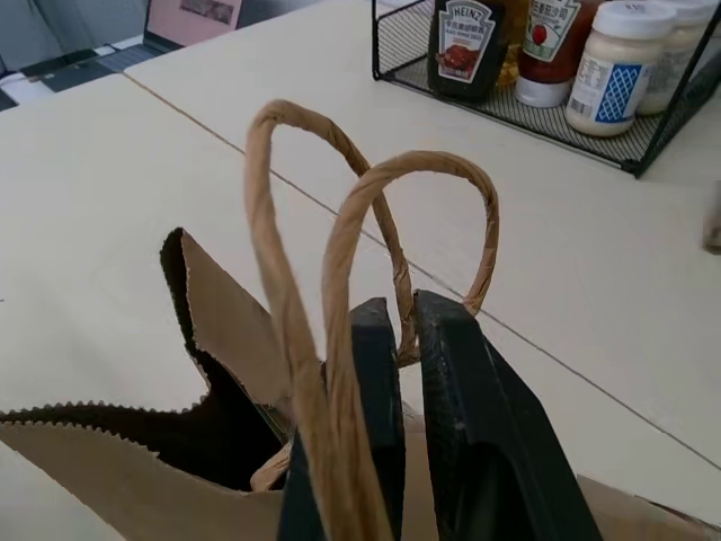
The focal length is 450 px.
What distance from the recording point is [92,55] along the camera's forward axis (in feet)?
3.293

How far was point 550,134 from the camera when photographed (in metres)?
0.404

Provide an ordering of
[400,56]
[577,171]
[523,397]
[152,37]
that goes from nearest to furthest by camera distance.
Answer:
[523,397]
[577,171]
[400,56]
[152,37]

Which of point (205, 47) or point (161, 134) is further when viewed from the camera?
point (205, 47)

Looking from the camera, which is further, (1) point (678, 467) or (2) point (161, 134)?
(2) point (161, 134)

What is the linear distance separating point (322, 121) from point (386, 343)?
0.039 m

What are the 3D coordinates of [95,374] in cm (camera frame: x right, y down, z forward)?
(-15.3, 6.2, 25.6)

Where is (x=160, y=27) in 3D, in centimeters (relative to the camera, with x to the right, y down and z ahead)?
(-44.4, -54.9, 99.5)

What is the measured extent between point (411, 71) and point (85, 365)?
45.0 centimetres

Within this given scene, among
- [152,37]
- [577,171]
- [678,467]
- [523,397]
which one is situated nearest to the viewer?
[523,397]

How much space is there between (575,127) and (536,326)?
24.5 cm

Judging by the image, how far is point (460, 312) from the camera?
3.19 inches

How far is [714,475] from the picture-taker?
205mm

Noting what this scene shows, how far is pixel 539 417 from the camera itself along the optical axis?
65 mm

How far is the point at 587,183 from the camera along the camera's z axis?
365 mm

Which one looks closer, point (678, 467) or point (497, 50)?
point (678, 467)

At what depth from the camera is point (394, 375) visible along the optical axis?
0.220 feet

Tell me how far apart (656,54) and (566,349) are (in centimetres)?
27.4

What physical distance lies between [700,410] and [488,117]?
0.316 meters

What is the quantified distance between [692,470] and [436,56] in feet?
1.316

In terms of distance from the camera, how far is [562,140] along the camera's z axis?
0.398 metres

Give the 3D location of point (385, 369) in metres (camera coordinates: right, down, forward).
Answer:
(0.005, 0.015, 0.067)

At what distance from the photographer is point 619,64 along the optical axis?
1.187 feet
